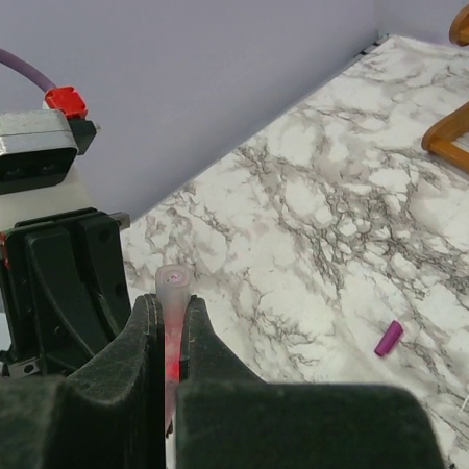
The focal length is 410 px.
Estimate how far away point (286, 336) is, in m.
0.50
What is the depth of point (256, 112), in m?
0.79
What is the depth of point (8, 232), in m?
0.21
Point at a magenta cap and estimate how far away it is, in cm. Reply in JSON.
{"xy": [392, 336], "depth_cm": 43.9}
